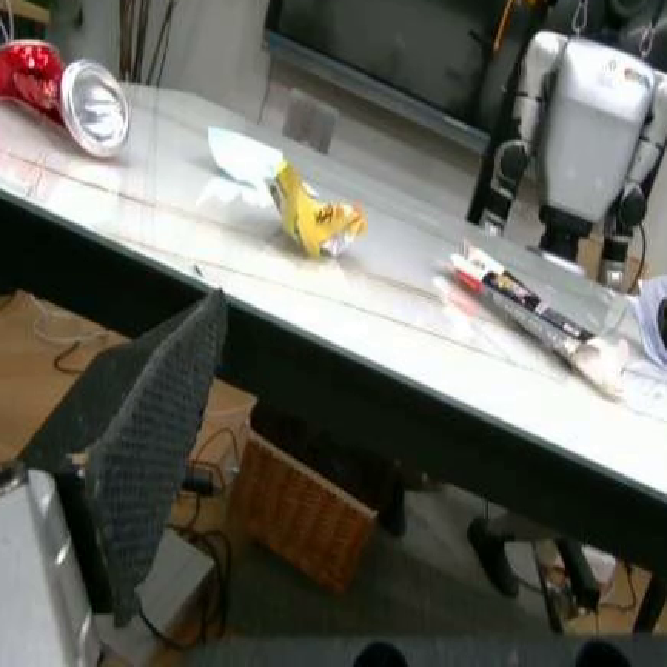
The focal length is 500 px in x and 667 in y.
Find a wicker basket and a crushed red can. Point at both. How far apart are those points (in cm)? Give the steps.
Wicker basket: pixel (298, 513), depth ~ 104.9 cm
Crushed red can: pixel (76, 96), depth ~ 37.1 cm
Gap across the image ~ 45.6 cm
Depth gap = 104.9 - 37.1 = 67.8 cm
Distance = sqrt(gap across the image**2 + depth gap**2) = sqrt(45.6**2 + 67.8**2) = 81.7 cm
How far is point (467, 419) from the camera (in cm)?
29.4
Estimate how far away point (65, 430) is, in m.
0.077
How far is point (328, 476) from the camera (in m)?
1.030
